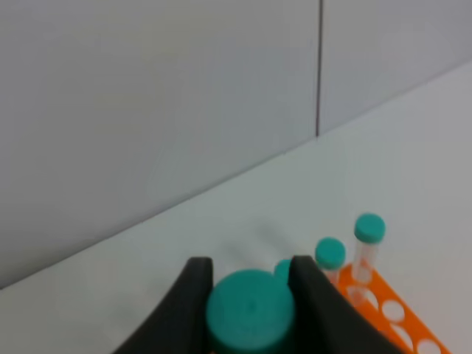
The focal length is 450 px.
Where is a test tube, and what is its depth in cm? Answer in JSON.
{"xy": [330, 251], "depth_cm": 33.0}
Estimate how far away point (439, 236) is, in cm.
44.1
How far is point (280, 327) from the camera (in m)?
0.094
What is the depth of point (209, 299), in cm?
10.0
